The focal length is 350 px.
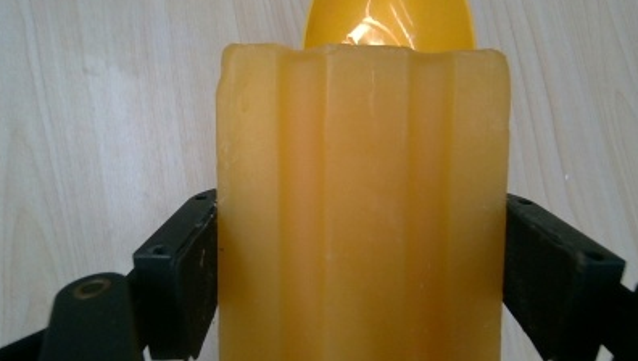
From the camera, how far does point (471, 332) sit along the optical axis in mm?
80

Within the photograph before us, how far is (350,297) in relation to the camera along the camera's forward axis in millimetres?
77

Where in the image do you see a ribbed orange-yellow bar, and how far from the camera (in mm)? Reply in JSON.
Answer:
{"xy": [364, 199], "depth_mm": 75}

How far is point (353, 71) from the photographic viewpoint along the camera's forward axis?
7.4 cm

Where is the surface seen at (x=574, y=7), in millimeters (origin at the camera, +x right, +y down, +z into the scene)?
(167, -113, 227)

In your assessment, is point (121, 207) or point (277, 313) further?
point (121, 207)

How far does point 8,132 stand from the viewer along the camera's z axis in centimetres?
17.7

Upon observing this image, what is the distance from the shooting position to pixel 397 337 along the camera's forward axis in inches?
3.07

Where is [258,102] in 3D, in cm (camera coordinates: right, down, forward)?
(-1.3, -1.7, 7.7)

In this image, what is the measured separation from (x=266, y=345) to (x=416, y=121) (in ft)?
0.200

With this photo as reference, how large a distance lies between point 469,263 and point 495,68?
0.045 metres

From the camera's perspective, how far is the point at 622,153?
21.9 centimetres

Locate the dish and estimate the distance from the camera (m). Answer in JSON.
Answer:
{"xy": [389, 16], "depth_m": 0.161}

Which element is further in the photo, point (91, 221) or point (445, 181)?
point (91, 221)

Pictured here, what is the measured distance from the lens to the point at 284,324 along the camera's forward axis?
0.260 ft

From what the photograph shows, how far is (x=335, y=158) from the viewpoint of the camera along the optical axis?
7.4cm

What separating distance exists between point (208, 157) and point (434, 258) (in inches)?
5.60

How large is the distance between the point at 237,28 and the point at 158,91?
5.6cm
